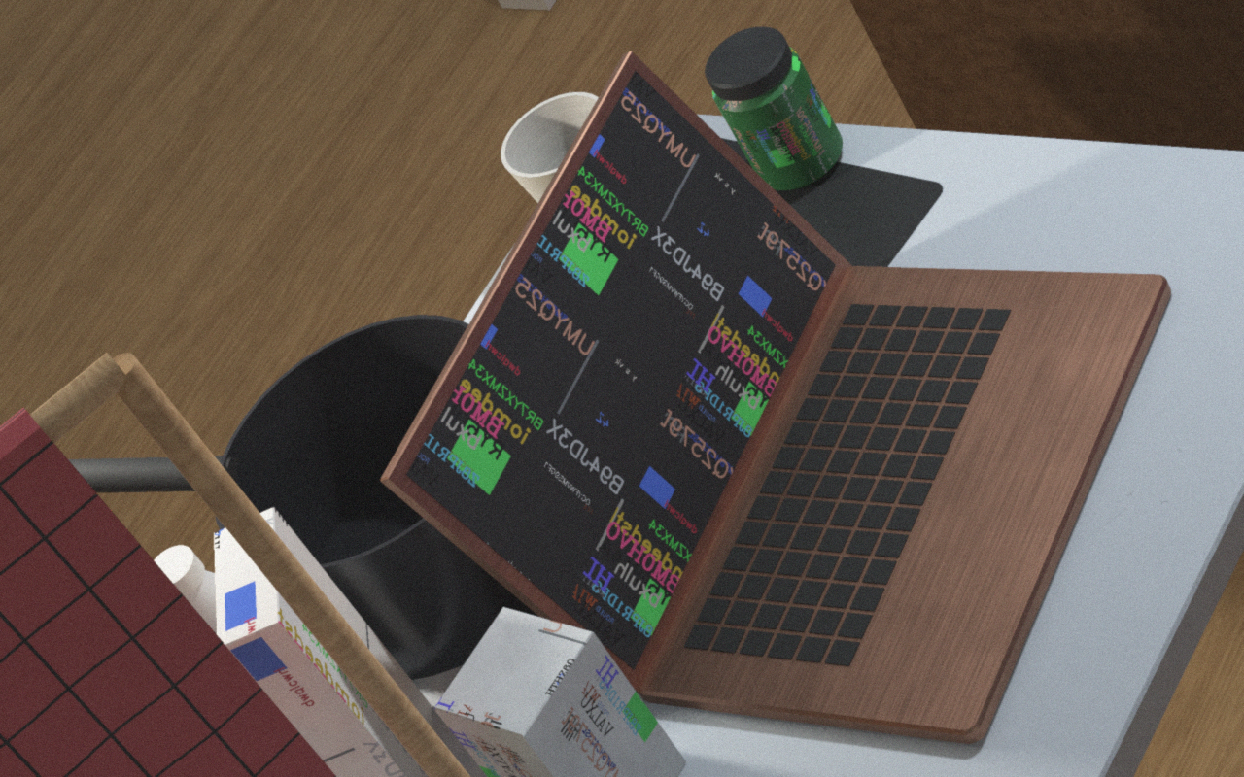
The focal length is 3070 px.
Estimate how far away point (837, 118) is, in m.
3.412
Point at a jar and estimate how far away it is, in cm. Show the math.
Position in the image: (773, 108)
Opposite edges: (731, 35), (814, 181)
Size in pixels = sqrt((814 - 731)^2 + (181 - 35)^2) = 168 px
True size ≈ 11.0 cm
Depth = focal length * true size / size in pixels = 3070 * 11.0 / 168 = 201.0 cm
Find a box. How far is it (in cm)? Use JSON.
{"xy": [306, 664], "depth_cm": 167.5}
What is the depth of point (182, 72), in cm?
407.2
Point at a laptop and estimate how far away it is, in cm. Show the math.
Position in the image: (768, 437)
Opposite edges: (478, 309), (1060, 554)
Size in pixels = sqrt((1060 - 478)^2 + (554 - 309)^2) = 631 px
True size ≈ 35.4 cm
Depth = focal length * true size / size in pixels = 3070 * 35.4 / 631 = 172.2 cm
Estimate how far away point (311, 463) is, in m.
1.958
